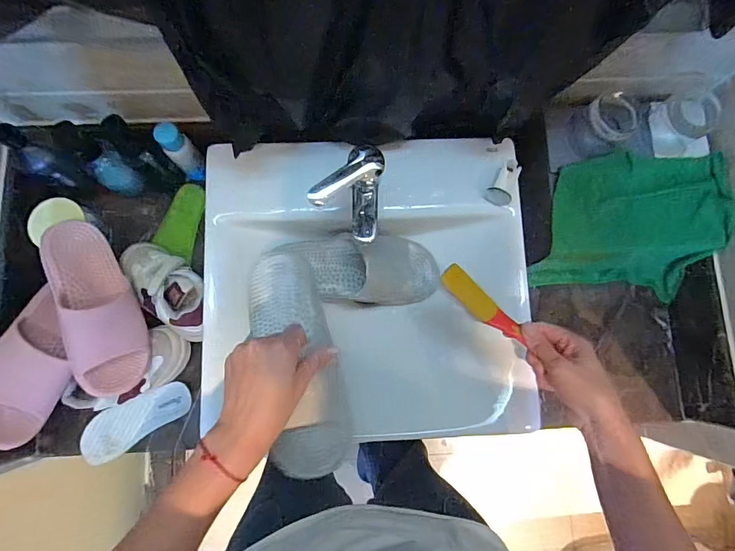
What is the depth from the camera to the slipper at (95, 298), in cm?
59.0
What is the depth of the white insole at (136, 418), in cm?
65.1
